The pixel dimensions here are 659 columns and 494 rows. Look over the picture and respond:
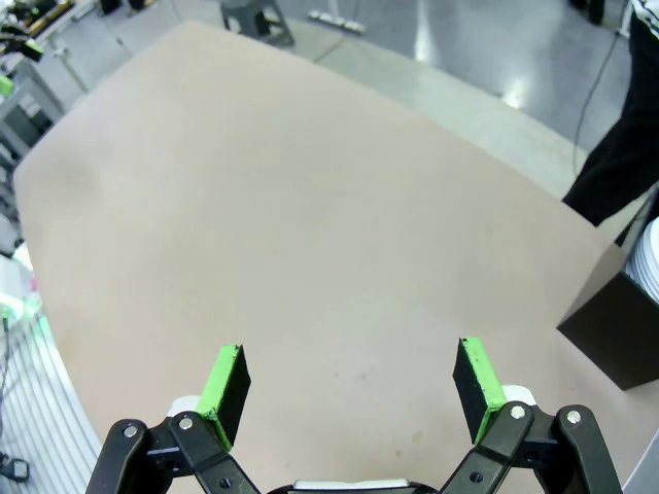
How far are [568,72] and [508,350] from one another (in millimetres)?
2111

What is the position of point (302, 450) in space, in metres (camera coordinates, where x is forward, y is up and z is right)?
(0.328, -0.187, -0.026)

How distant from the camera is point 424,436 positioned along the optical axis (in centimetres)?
31.5

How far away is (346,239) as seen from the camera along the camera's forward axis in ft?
1.39

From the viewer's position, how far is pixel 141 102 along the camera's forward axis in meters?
0.65

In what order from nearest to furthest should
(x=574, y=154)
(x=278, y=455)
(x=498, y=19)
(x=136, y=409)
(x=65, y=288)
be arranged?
(x=278, y=455), (x=136, y=409), (x=65, y=288), (x=574, y=154), (x=498, y=19)

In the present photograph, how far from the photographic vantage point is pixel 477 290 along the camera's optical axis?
0.37m

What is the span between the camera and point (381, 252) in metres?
0.41

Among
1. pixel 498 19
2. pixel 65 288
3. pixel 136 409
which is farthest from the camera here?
pixel 498 19

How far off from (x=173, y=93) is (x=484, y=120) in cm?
142.1

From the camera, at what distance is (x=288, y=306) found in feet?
1.31

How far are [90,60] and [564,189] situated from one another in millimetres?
4233

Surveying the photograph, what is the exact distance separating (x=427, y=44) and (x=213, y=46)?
1.66 meters

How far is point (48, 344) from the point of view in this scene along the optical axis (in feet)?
1.99

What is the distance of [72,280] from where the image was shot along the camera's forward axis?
479mm

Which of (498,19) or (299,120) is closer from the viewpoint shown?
(299,120)

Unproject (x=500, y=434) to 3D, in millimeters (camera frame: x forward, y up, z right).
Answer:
(81, -45, 43)

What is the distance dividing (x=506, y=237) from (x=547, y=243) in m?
0.05

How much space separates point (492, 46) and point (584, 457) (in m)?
2.35

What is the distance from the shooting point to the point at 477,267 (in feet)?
1.24

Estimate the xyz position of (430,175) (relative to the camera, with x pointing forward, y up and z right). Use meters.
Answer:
(0.441, 0.097, 0.123)

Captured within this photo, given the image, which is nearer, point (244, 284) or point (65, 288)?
point (244, 284)

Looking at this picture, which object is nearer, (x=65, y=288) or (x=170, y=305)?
(x=170, y=305)
